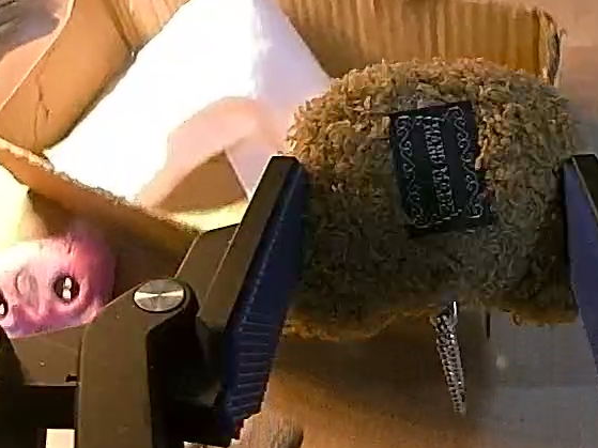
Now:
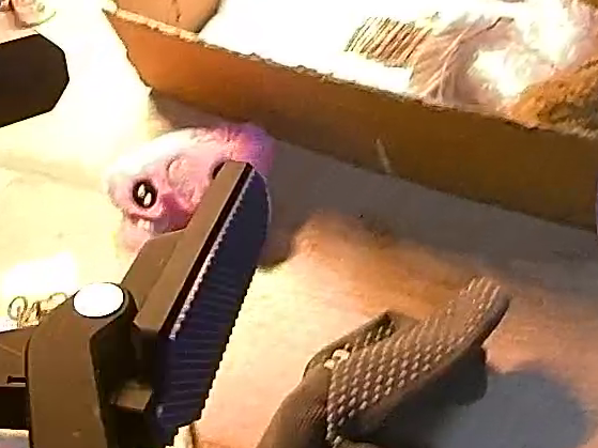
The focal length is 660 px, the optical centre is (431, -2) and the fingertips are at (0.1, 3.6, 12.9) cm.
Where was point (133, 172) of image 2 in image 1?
out of view
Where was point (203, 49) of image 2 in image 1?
[31, 165]
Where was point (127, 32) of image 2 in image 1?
out of view
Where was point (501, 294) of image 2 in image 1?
[294, 428]
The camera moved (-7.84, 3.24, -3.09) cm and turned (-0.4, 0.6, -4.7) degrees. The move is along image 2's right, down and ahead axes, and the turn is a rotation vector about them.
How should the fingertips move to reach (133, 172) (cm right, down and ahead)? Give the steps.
Match in image 1: out of view, so can't triangulate
Depth by eye ≈ 24.8 cm
Right of the camera ≈ -12.4 cm
Down from the camera ≈ 7.3 cm
Offset = (right, down, depth) - fingertips = (-12.4, 7.3, 24.8) - (0.1, 3.6, 12.9) = (-12.5, 3.7, 11.9) cm
Is that point where the fingertips would close? no
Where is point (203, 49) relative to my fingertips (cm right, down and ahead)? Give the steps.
Match in image 1: (31, 165)
Lens distortion: too large to triangulate
Depth by eye ≈ 26.0 cm
Right of the camera ≈ -9.4 cm
Down from the camera ≈ 2.1 cm
Offset = (right, down, depth) - fingertips = (-9.4, 2.1, 26.0) - (0.1, 3.6, 12.9) = (-9.5, -1.5, 13.1) cm
Is that point where the fingertips would close? no
